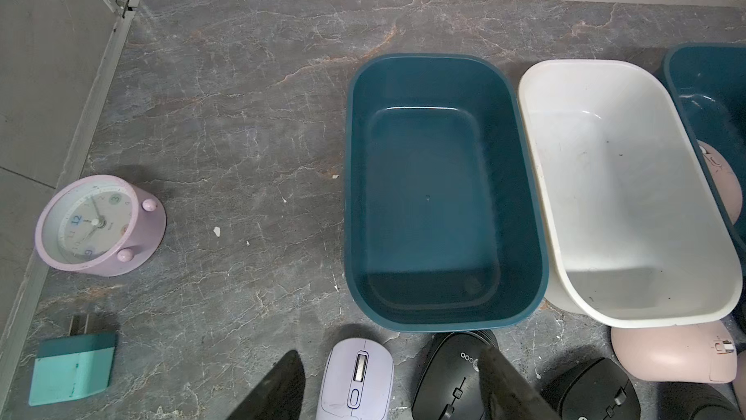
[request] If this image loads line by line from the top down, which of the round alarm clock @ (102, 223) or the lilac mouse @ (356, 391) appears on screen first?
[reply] the round alarm clock
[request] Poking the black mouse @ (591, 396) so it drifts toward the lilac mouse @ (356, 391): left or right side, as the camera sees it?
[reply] right
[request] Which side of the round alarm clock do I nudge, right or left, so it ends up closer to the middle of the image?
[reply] left
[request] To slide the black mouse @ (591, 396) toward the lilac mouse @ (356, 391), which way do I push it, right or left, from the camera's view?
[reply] left
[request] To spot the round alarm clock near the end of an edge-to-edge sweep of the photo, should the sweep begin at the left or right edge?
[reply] right
